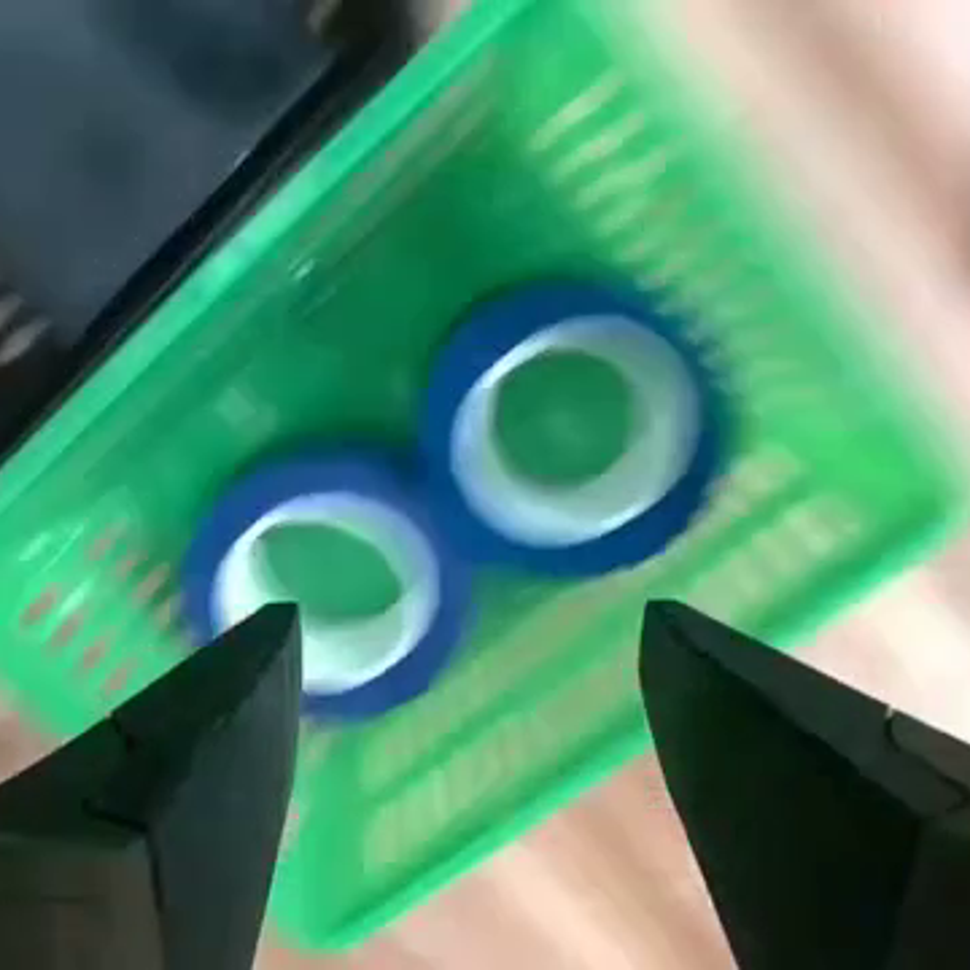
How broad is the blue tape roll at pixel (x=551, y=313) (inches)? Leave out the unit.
2.4
